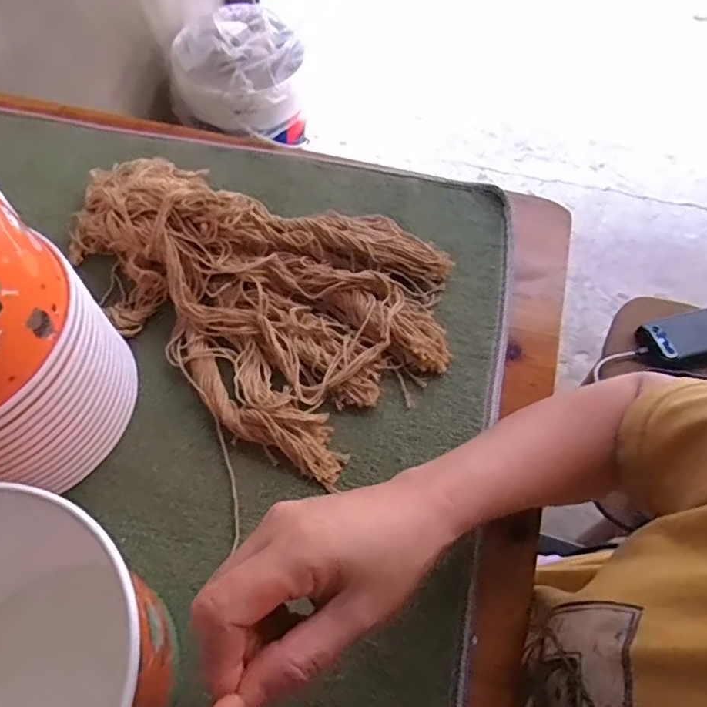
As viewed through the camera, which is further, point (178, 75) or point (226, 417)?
point (178, 75)

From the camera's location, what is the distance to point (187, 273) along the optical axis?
1.467 feet

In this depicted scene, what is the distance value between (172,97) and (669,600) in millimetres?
1339

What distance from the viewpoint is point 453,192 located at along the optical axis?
0.529 m

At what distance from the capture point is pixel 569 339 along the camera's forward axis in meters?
1.251

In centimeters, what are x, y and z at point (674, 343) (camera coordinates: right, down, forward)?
(46.4, -1.5, 78.8)

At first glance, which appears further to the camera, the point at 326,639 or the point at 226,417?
the point at 226,417

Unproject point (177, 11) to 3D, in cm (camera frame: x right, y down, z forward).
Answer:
(-40.7, -79.2, 124.8)

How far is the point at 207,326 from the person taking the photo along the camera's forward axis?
0.441 m

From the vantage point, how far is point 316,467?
396 millimetres

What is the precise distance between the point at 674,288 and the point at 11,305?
4.723 feet

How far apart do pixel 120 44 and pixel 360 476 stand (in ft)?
3.584

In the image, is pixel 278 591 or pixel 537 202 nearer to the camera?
pixel 278 591

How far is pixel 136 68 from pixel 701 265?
1400mm

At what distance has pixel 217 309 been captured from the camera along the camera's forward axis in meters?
0.439

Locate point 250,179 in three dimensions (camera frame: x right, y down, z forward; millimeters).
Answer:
(-102, -172, 538)

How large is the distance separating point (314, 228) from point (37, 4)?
30.27 inches

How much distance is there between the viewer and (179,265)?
440mm

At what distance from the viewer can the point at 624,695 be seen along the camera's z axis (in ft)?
0.765

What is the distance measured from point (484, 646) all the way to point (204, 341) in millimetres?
296

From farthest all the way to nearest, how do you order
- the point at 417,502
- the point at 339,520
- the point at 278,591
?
the point at 417,502 > the point at 339,520 > the point at 278,591

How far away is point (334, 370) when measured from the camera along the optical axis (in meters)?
0.426

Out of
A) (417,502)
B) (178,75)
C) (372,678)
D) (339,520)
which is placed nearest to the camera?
(339,520)
